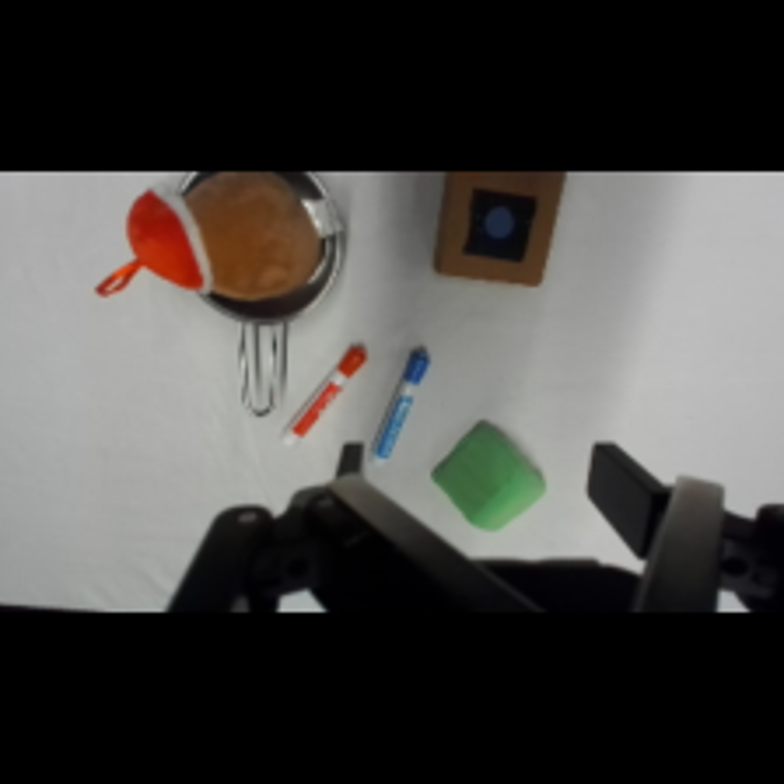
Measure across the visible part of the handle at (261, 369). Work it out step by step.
Real size: about 4.5 cm
Opposite edges: (239, 369), (285, 369)
Size in pixels = 285 - 239 = 46 px
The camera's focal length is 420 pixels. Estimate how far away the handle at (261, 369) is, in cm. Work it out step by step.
Depth = focal length * real size / size in pixels = 420 * 4.5 / 46 = 41.1 cm
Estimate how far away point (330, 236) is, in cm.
33.7
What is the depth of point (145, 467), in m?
0.456
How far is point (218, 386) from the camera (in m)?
0.424
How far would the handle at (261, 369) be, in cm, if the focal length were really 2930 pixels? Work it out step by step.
Depth = focal length * real size / size in pixels = 2930 * 4.5 / 46 = 286.6 cm
